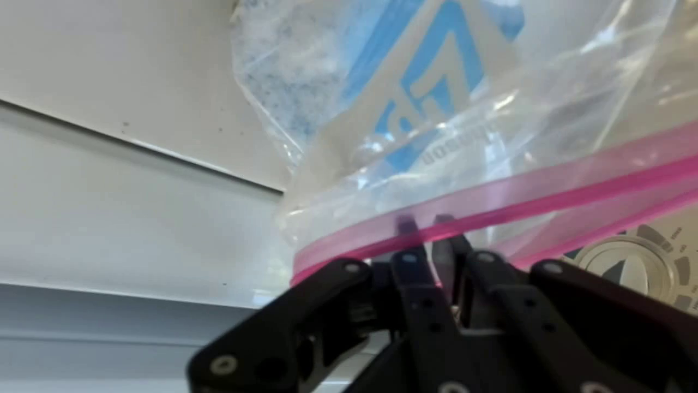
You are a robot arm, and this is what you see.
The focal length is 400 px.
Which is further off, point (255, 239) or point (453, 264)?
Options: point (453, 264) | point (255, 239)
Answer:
point (255, 239)
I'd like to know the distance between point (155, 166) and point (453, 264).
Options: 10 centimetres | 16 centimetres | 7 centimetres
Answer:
16 centimetres
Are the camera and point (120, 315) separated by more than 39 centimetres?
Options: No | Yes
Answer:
No
